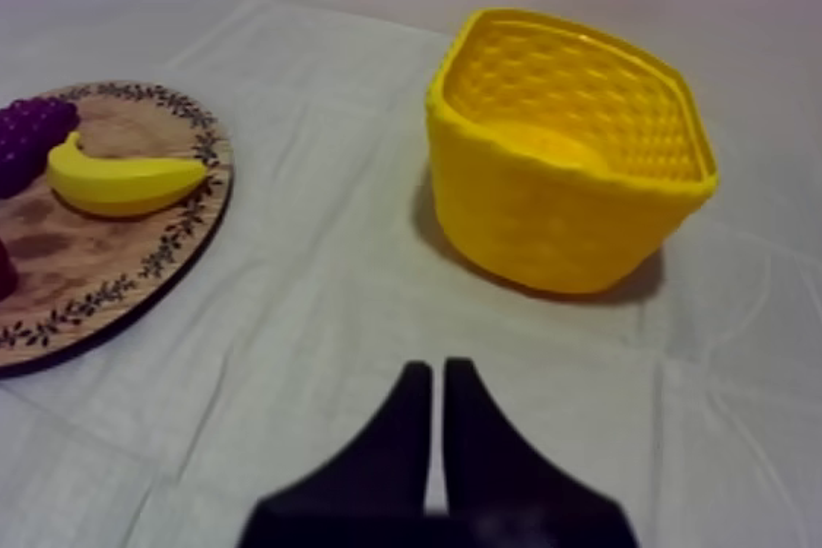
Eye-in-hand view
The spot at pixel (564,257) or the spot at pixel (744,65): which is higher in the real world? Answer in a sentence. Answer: It's the spot at pixel (744,65).
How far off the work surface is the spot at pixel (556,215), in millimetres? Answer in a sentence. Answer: Its height is 72 mm.
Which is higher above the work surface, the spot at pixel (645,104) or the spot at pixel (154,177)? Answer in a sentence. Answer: The spot at pixel (645,104) is higher.
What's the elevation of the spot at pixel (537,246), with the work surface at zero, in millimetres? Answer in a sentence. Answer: It's 43 mm up.
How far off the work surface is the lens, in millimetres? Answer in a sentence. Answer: It's 263 mm up.
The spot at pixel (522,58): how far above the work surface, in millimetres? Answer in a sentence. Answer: Its height is 69 mm.
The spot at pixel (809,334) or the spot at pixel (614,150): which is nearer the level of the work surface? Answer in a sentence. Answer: The spot at pixel (809,334) is lower.
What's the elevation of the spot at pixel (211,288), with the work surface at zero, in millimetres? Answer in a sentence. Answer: Its height is 0 mm.
